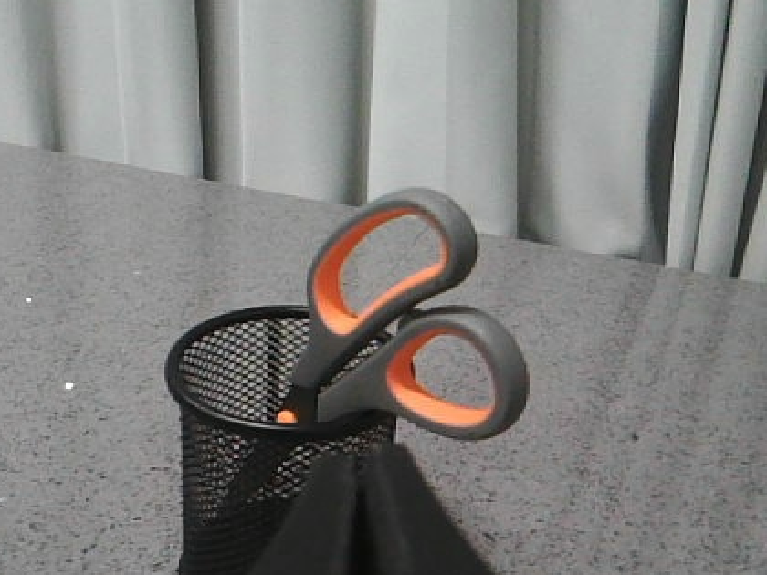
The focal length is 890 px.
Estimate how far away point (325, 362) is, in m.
0.29
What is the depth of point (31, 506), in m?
0.39
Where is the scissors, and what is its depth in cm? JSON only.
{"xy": [384, 384], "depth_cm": 27.0}
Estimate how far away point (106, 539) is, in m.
0.37
